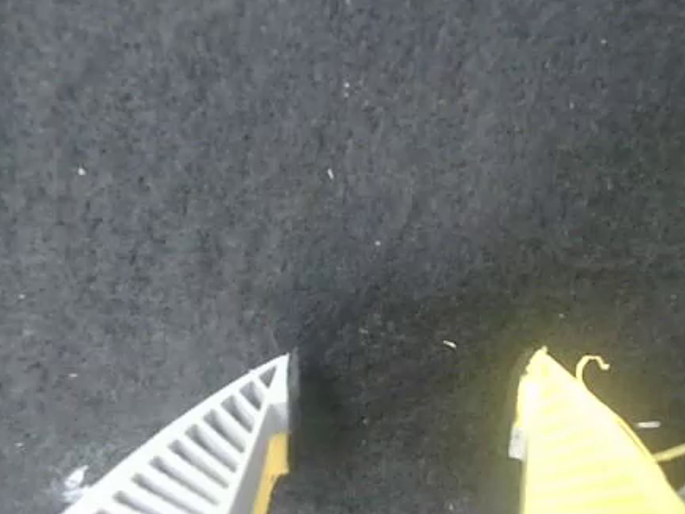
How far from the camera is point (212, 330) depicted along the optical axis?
0.12 m

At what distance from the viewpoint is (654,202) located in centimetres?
12.0

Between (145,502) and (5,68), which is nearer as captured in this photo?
(145,502)

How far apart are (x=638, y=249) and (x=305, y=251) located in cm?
5.7

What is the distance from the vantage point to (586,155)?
119 mm

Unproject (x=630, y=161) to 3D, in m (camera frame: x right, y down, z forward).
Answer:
(0.048, -0.016, 0.119)

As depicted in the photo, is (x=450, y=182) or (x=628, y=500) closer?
(x=628, y=500)

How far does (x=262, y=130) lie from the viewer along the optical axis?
11.9 centimetres

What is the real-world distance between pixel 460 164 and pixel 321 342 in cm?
3.8

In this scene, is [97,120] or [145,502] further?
[97,120]

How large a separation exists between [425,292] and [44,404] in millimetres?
69

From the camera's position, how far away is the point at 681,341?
0.12 m

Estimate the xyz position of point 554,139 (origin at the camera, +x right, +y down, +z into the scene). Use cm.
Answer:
(3.5, -1.9, 11.9)

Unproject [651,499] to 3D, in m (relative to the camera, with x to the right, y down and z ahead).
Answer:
(0.037, 0.029, 0.085)

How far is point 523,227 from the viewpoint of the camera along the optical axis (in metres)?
0.12

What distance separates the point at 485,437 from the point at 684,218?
0.166 ft

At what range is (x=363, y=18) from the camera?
11.7 cm

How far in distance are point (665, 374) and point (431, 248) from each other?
0.05 metres

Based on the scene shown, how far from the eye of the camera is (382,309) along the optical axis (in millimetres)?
123

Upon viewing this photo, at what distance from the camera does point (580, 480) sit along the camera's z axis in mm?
91

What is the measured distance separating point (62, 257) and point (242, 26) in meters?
0.05
